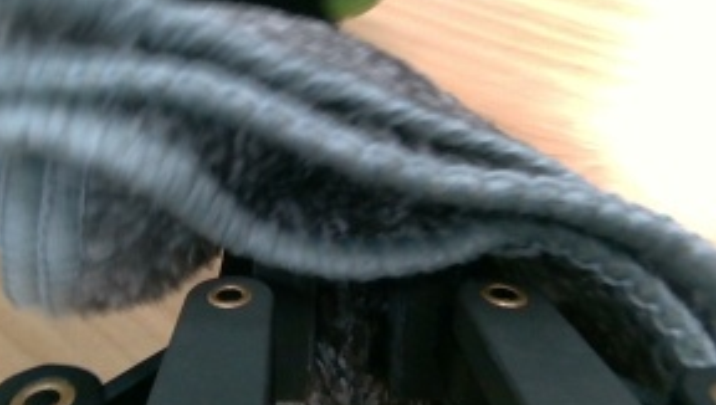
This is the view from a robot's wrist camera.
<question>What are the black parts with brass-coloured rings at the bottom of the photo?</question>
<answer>The gripper's fingers</answer>
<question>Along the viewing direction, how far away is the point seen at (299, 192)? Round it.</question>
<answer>Depth: 8 cm.</answer>
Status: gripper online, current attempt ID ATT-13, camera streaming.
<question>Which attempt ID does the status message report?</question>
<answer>The attempt ID is ATT-13.</answer>
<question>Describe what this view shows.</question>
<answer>Folded grey fabric with thick stitched edges and a fuzzy, darker surface stretches across the view. Below it are black gripper parts with brass-coloured rings. The surface behind is light wood, with a bit of green at the top.</answer>
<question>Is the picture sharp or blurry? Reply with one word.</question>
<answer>Blurry</answer>
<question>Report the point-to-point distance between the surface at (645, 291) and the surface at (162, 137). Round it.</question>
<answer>Around 7 cm, point to point.</answer>
